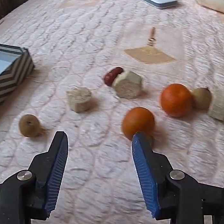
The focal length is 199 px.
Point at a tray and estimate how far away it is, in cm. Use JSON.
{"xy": [5, 84], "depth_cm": 24.2}
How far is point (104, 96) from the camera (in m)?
0.232
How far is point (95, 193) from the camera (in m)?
0.153
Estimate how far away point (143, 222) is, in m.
0.128
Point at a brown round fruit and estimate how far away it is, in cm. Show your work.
Pixel: (28, 125)
Edges: (23, 115), (35, 137)
Apparent span = √((35 - 23)² + (137 - 115)²) = 25 px
Actual span ≈ 2.5 cm
Depth = focal length · actual span / apparent span = 199 · 2.5 / 25 = 19.9 cm
